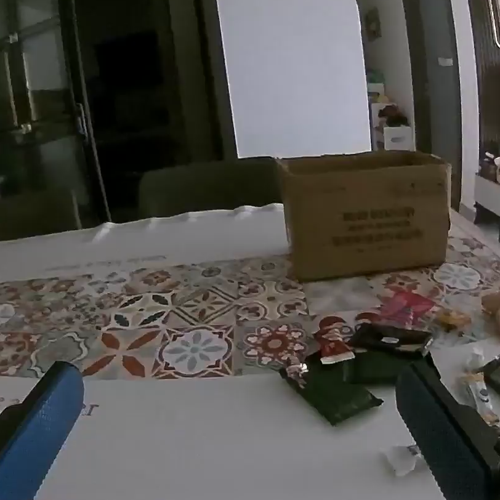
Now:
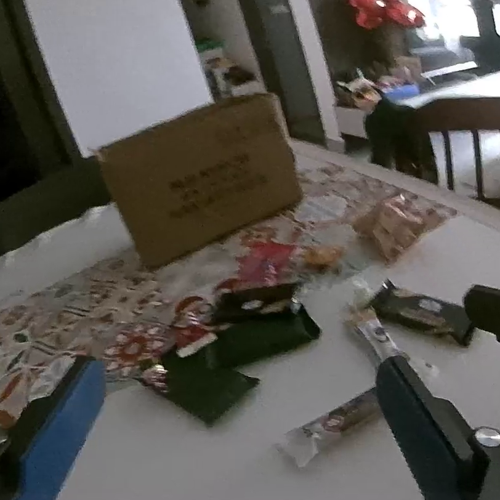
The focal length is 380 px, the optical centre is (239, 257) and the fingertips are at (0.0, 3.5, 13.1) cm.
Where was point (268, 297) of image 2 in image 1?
[405, 338]
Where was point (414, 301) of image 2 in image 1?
out of view
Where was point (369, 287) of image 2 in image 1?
[484, 355]
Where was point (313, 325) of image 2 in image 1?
[435, 371]
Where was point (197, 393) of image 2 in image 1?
[326, 397]
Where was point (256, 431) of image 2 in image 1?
[368, 440]
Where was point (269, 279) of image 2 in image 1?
[408, 323]
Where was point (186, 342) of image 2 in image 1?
[329, 353]
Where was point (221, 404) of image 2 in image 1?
[346, 412]
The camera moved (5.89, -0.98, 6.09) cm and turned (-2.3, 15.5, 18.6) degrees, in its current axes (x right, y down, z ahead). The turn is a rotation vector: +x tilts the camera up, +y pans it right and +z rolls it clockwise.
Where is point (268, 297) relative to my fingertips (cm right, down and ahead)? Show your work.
Match in image 1: (405, 338)
Lens distortion: too large to triangulate
Depth by eye ~ 33.2 cm
Right of the camera = (x - centre x) * depth / focal length = (268 - 239) * 33.2 / 380 = 2.5 cm
Down from the camera = (y - centre y) * depth / focal length = (297 - 257) * 33.2 / 380 = 3.5 cm
Offset = (right, down, depth) - fingertips = (2.5, 3.5, 33.2) - (0.0, 3.5, 13.1) = (2.5, 0.0, 20.1) cm
Between the fingers? no
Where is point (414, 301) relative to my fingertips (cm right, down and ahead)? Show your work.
Match in image 1: out of view, so can't triangulate
Depth by eye ~ 28.2 cm
Right of the camera ~ 14.1 cm
Down from the camera ~ 3.5 cm
Offset = (right, down, depth) - fingertips = (14.1, 3.5, 28.2) - (0.0, 3.5, 13.1) = (14.1, 0.0, 15.1) cm
Between the fingers? no
